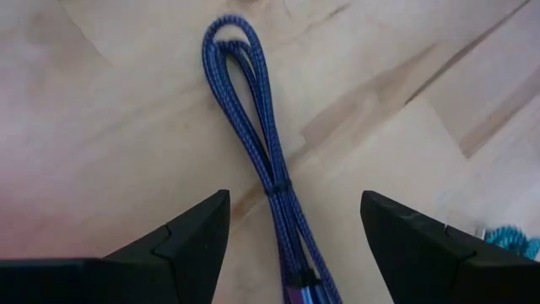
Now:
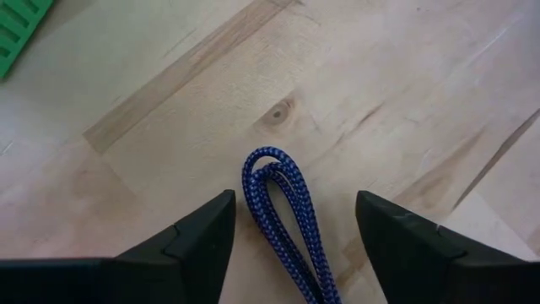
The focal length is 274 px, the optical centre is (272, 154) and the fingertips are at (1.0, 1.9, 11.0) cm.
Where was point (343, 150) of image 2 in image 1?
[311, 39]
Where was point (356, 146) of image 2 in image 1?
[323, 37]
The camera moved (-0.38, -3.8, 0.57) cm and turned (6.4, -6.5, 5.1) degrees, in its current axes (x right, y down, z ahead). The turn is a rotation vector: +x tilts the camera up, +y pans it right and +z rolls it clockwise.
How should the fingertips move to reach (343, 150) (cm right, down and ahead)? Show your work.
Match in image 1: (311, 39)
Lens distortion: small
With the camera's turn undone = (311, 39) rotated by (-6.4, 6.5, -5.1) degrees = (332, 67)
Shift in y = 67 - 150 = -83 px
Pixels from centre = 67 - 154 = -87 px
Depth = (focal length * move down - pixels from centre * move ahead) / shift = (274 * (-3.8) - (-87) * 0.57) / (-83) = (-1041.2 - (-49.59)) / (-83) = -991.61 / (-83) = 11.9 cm
Right of the camera = (x - centre x) * depth / focal length = (343 - 272) * 11.9 / 274 = 3.1 cm
Down from the camera = (y - centre y) * depth / focal length = (150 - 154) * 11.9 / 274 = -0.2 cm
From the fingertips = (right, down, depth) - fingertips = (3.1, -0.2, 11.9) - (1.0, 1.9, 11.0) = (2.1, -2.1, 0.9) cm
If I closed now, would that point be between the fingertips? no
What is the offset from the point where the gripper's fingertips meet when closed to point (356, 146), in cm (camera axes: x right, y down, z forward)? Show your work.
Match in image 1: (323, 37)
Lens distortion: small
With the camera's turn undone = (323, 37) rotated by (-6.4, 6.5, -5.1) degrees = (344, 64)
Shift in y = 64 - 146 = -82 px
Pixels from centre = 64 - 154 = -90 px
Depth = (focal length * move down - pixels from centre * move ahead) / shift = (274 * (-3.8) - (-90) * 0.57) / (-82) = (-1041.2 - (-51.3)) / (-82) = -989.9 / (-82) = 12.1 cm
Right of the camera = (x - centre x) * depth / focal length = (356 - 272) * 12.1 / 274 = 3.7 cm
Down from the camera = (y - centre y) * depth / focal length = (146 - 154) * 12.1 / 274 = -0.4 cm
From the fingertips = (right, down, depth) - fingertips = (3.7, -0.4, 12.1) - (1.0, 1.9, 11.0) = (2.7, -2.3, 1.1) cm
If I closed now, would that point be between the fingertips? no
